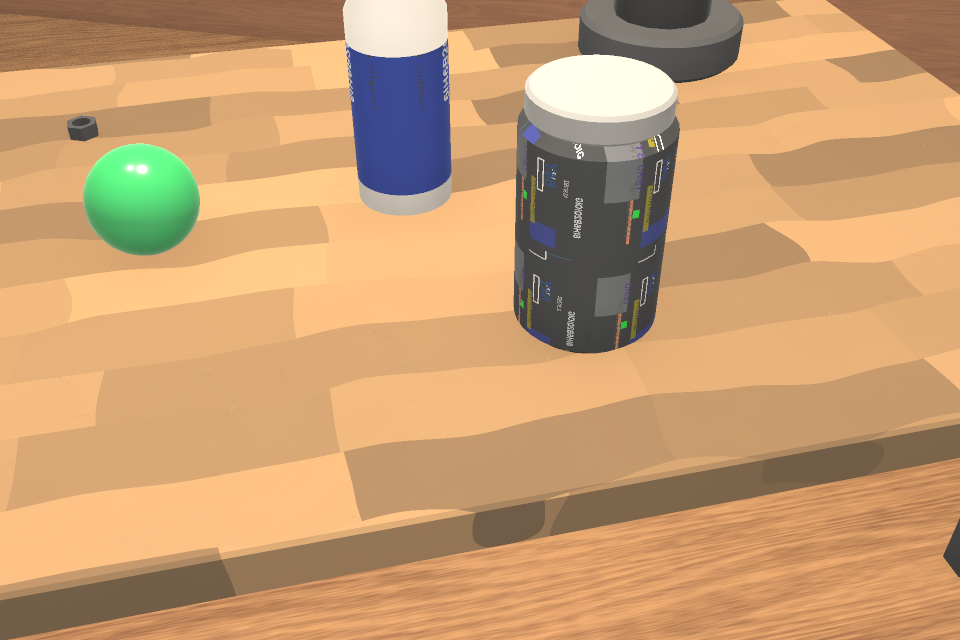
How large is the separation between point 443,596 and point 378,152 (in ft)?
3.385

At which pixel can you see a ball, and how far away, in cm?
(141, 199), 55.6 cm

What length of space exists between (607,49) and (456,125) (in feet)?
0.491

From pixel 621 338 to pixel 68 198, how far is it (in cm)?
38.2

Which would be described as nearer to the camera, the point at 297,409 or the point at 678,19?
the point at 297,409

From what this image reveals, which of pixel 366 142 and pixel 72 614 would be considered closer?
pixel 72 614

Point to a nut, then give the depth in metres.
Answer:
(82, 128), 0.709 metres

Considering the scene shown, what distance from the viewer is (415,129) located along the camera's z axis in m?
0.598

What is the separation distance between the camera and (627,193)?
0.459m

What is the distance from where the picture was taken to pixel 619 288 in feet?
1.617

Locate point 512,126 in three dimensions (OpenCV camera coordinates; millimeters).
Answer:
(24, -143, 730)

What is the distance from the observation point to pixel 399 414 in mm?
488

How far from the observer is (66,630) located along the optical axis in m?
1.454

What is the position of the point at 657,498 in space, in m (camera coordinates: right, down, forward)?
(0.083, 0.084, 0.465)

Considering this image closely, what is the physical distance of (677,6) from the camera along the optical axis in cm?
77.4

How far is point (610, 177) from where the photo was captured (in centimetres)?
45.2

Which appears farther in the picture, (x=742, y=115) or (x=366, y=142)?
(x=742, y=115)

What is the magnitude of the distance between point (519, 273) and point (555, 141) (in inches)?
3.41

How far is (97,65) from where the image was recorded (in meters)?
0.820
